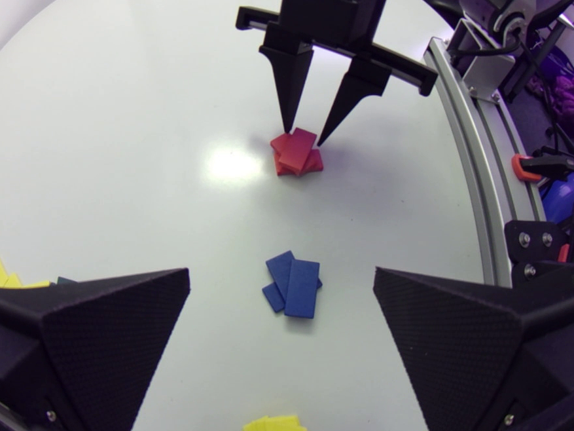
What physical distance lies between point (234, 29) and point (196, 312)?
35.5 cm

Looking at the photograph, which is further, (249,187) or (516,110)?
(516,110)

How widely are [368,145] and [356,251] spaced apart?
0.109 m

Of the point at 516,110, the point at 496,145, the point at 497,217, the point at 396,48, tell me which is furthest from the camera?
the point at 516,110

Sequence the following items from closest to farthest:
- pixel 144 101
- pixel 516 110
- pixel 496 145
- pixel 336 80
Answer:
pixel 496 145, pixel 144 101, pixel 336 80, pixel 516 110

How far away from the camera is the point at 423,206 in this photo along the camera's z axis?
262 mm

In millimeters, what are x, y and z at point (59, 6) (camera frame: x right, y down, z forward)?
(-531, -476, 404)

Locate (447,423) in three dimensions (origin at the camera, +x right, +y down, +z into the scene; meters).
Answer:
(0.043, 0.057, 0.057)

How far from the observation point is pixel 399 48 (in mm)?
359

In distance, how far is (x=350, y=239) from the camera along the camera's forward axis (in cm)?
24.5

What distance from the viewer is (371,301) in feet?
0.741

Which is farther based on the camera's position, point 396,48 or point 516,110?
point 516,110

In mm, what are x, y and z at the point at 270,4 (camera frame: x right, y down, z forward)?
(-24, -329, 381)

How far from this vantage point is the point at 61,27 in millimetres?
361

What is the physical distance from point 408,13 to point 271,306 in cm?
52.5

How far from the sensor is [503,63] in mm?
242

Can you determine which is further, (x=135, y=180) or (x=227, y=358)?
(x=135, y=180)

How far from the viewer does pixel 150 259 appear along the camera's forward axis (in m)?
0.225

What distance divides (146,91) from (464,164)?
0.368 metres

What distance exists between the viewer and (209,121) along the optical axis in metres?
0.282

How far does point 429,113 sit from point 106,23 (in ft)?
1.712

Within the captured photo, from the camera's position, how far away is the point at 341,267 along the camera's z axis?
23.5cm

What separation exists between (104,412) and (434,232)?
273 mm
